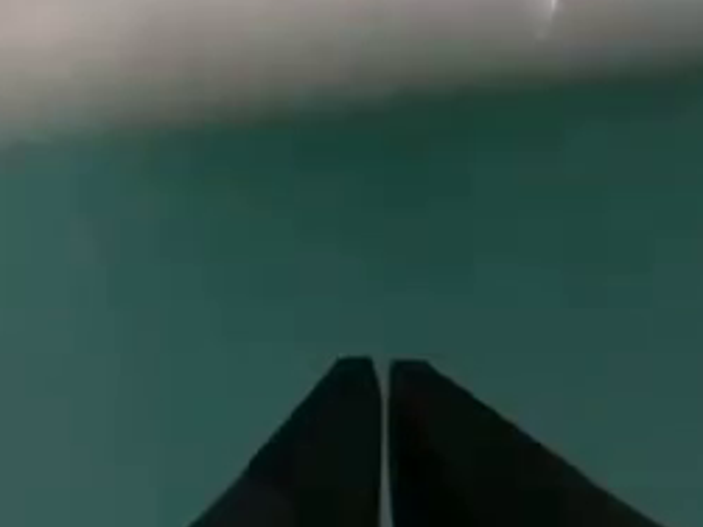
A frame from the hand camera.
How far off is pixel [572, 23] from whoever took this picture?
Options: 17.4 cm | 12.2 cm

17.4 cm

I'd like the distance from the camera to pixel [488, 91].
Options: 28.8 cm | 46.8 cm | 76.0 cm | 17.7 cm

17.7 cm

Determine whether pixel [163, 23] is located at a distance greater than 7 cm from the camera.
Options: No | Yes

Yes

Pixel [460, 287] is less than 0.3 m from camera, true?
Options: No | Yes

Yes

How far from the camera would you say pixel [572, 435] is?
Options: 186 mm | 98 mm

186 mm

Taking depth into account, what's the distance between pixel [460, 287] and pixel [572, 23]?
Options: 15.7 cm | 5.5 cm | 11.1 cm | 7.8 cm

5.5 cm

